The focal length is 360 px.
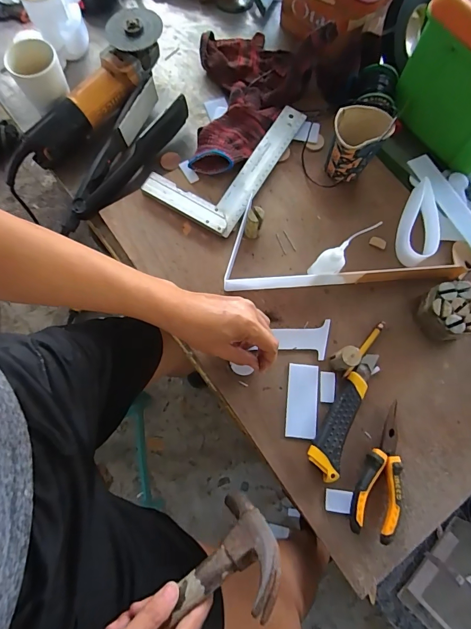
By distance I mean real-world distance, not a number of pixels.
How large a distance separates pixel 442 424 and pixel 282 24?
2.431 ft

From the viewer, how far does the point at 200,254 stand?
1.711 ft

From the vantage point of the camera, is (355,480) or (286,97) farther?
(286,97)

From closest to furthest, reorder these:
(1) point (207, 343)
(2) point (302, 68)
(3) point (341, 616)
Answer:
(1) point (207, 343) → (2) point (302, 68) → (3) point (341, 616)

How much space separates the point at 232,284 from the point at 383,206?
0.910 feet

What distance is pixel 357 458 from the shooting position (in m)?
0.467

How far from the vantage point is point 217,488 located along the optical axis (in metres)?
1.141

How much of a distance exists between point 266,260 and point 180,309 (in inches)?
7.17

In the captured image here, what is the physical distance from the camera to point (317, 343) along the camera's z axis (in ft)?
1.645

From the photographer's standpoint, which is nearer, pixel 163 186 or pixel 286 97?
pixel 163 186

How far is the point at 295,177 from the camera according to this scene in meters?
0.575

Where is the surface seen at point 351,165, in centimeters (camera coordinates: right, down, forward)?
(16.7, -21.6, 51.9)

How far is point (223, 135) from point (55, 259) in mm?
352

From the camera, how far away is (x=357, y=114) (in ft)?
1.645

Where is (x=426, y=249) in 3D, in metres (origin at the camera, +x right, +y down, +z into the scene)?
(0.268, -0.091, 0.510)

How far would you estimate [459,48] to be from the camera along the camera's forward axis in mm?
474

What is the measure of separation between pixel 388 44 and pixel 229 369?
595 mm

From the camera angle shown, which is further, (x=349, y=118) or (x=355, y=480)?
(x=349, y=118)

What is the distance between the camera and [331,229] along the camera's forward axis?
0.547 metres

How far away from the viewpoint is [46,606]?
0.371 meters

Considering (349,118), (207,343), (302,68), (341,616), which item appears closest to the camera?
(207,343)

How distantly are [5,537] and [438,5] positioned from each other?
0.792 m

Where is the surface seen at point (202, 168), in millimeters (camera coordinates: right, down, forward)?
(-51, -227, 553)
